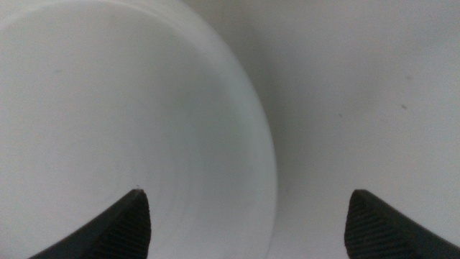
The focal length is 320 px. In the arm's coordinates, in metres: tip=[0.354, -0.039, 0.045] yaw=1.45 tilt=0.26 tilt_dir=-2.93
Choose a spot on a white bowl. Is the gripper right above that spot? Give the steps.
White bowl: pixel (123, 123)
Spot straight below the gripper: (249, 185)
Gap right in the picture ≈ -0.064 m
Gap up in the picture ≈ 0.030 m
Picture right, in the arm's axes = (cos(yaw), sin(yaw)) = (cos(1.45), sin(1.45)) = (0.121, 0.993)
Picture up, in the arm's axes = (-sin(yaw), cos(yaw)) = (-0.993, 0.121)
Move = gap right × picture right + gap up × picture up = -0.064 × (0.121, 0.993) + 0.030 × (-0.993, 0.121) = (-0.038, -0.060) m
New position = tip + move = (0.354, -0.039) + (-0.038, -0.060) = (0.316, -0.099) m
Length of the move = √((-0.038)² + (-0.060)²) = 0.071 m
Lined up (within 0.02 m)? 0.071 ≥ 0.02, so no
